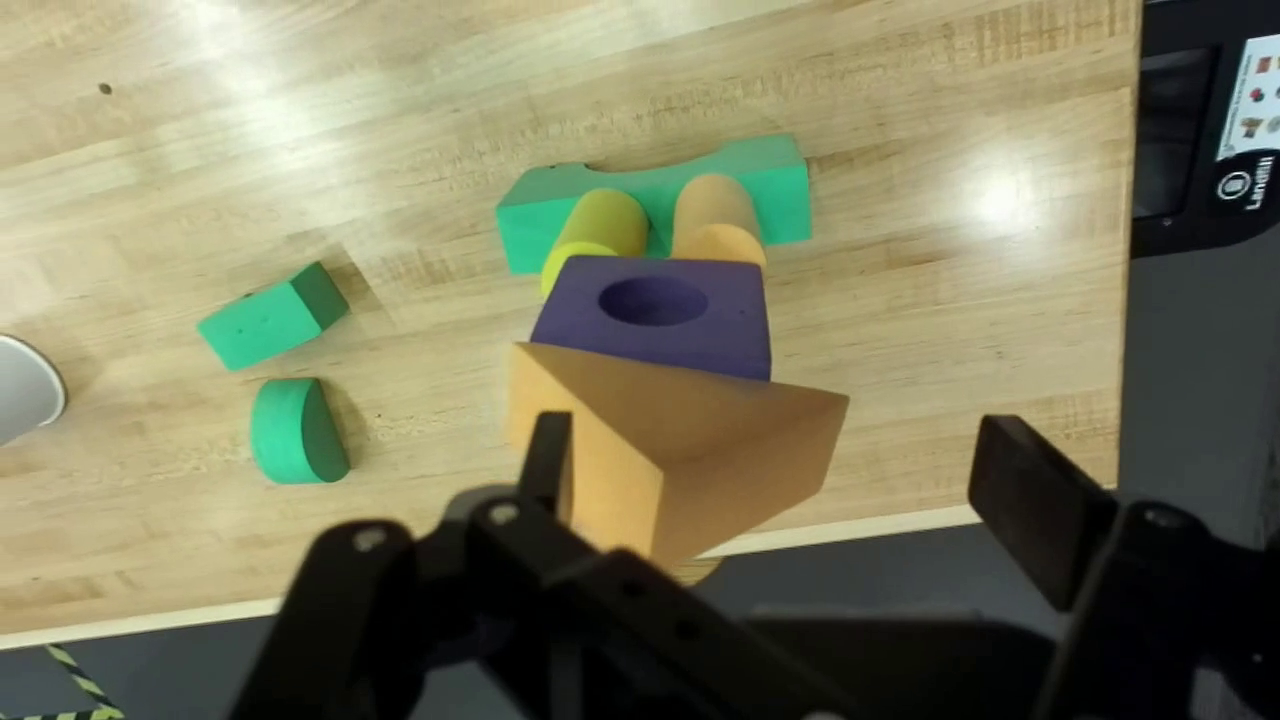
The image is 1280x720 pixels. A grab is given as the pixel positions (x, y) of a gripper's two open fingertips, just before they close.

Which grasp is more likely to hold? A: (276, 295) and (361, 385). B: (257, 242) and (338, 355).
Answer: B

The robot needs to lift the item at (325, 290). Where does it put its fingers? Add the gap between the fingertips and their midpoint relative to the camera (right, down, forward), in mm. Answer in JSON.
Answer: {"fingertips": [[252, 268], [309, 346]], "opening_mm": 60, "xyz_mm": [-230, -33, 470]}

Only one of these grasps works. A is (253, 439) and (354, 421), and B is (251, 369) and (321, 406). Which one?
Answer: A

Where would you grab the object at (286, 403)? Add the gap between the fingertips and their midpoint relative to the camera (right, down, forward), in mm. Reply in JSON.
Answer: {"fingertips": [[240, 415], [351, 409]], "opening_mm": 82, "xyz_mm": [-239, 36, 508]}

